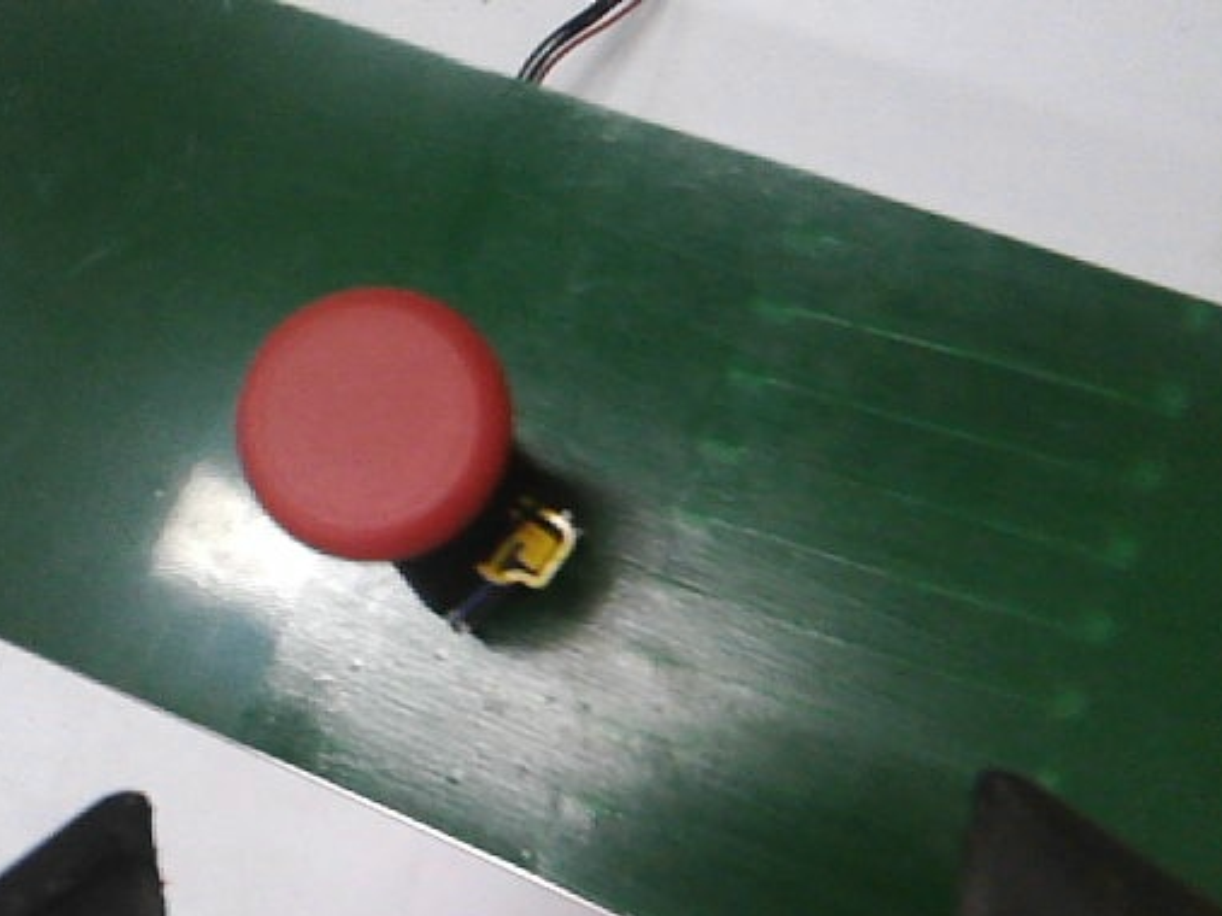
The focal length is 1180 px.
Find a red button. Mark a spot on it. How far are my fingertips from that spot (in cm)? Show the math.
Where the fingertips would meet: at (586, 876), depth ≈ 11.7 cm
Red button: at (374, 410), depth ≈ 15.8 cm
Forward = object depth - fingertip depth = 15.8 - 11.7 = 4.1 cm
Right of the fingertips ≈ -2.7 cm
Down from the fingertips ≈ -5.0 cm
Distance = √(forward² + right² + down²) = √(4.1² + (-2.7)² + (-5.0)²) = 7.0 cm
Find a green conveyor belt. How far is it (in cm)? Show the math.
Location: (958, 500)
Opposite edges: (452, 832), (675, 136)
Size in pixels = √((675 - 452)² + (832 - 136)²) = 731 px
Actual size ≈ 14.4 cm
Distance = focal length · actual size / size in pixels = 1180 · 14.4 / 731 = 23.2 cm
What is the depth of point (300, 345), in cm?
16.0
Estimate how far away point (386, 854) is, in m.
0.29
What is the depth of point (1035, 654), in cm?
21.6
